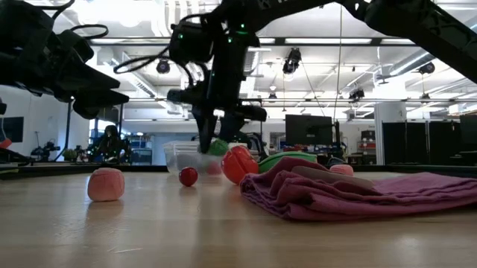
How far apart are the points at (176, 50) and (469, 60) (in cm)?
46.7
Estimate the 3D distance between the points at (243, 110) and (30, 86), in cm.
34.7
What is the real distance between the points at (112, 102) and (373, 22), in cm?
47.7
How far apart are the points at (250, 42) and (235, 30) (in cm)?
4.4
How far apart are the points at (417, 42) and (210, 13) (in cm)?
35.2
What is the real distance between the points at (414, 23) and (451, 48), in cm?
6.9
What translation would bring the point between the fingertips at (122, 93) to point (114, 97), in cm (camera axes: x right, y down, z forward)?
-2.4, 0.3, 2.1
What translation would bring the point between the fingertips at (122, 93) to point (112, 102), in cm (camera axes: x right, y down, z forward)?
-2.7, 1.3, 1.8
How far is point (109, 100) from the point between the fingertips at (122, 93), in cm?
3.8
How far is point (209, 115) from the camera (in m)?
0.389
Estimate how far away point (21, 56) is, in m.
0.304
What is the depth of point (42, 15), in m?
0.401
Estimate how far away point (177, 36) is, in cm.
41.5
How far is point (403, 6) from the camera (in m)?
0.372
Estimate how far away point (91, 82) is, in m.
0.366
